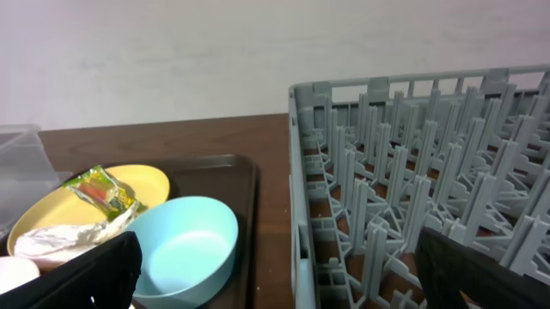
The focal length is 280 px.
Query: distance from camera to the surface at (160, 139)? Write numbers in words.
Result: Fifty-five centimetres
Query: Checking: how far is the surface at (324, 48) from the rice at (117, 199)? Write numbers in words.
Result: Rice not visible
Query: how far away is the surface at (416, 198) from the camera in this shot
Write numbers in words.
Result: Twenty-four centimetres
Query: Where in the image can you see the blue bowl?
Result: (186, 249)
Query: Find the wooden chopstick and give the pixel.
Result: Can't see any wooden chopstick
